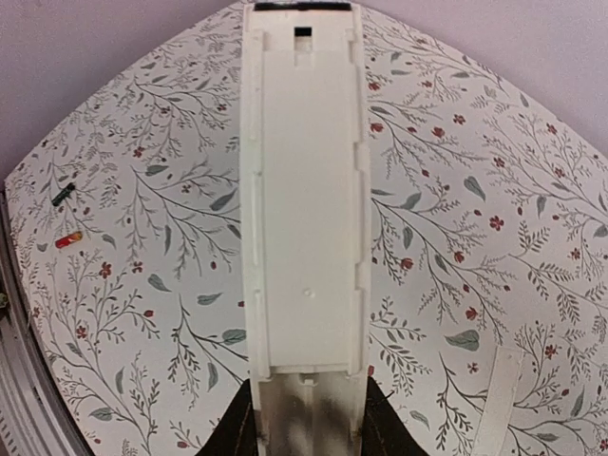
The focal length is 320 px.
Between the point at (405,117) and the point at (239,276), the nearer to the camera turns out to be the point at (239,276).
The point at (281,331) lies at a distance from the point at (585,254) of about 0.374 metres.
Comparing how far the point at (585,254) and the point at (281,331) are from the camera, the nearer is the point at (281,331).
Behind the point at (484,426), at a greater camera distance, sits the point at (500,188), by 0.095 metres.
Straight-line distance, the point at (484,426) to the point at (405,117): 0.340 metres.
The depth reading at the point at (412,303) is 0.272 metres.
